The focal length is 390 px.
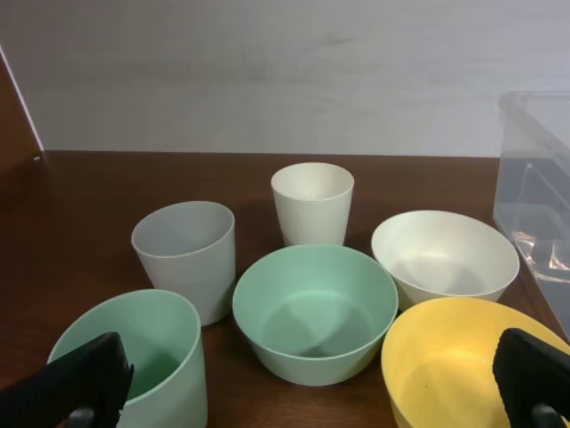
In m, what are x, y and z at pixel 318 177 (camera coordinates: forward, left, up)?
(0.381, -0.034, 0.036)

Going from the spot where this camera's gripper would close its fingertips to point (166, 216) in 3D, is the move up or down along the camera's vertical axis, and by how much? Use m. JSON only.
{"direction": "up", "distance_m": 0.032}

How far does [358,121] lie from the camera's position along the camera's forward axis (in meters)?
0.59

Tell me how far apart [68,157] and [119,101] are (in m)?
0.14

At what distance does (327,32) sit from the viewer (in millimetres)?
538

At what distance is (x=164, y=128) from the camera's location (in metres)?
0.66

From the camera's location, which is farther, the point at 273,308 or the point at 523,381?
the point at 273,308

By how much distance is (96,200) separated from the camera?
1.760 feet

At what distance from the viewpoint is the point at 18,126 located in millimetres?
673

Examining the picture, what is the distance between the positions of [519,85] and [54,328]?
24.60 inches

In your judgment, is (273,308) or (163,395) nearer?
(163,395)

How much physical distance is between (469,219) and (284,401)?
22.9 centimetres

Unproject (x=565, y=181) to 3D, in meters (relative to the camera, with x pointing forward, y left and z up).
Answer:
(0.256, -0.199, 0.023)

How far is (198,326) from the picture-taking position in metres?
0.20

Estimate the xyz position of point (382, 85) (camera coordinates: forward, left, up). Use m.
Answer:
(0.557, -0.145, 0.190)

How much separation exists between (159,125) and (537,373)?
65.8cm

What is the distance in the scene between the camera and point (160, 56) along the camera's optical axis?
598mm

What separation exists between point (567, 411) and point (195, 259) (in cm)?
23.4

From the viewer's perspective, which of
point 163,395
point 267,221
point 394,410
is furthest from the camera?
point 267,221

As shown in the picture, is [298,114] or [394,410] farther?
[298,114]

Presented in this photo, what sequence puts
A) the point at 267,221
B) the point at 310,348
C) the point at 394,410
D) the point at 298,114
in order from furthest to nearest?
the point at 298,114 > the point at 267,221 > the point at 310,348 > the point at 394,410

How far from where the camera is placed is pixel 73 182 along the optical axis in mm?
590

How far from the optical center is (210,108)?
2.044 feet

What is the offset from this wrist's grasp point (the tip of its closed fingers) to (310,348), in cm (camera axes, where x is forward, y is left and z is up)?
(19.5, -1.3, -6.8)

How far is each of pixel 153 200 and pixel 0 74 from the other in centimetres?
36.1

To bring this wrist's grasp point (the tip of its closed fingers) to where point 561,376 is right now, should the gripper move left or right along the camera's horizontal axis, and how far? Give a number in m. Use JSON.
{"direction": "right", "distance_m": 0.045}

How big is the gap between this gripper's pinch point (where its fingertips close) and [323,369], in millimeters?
155
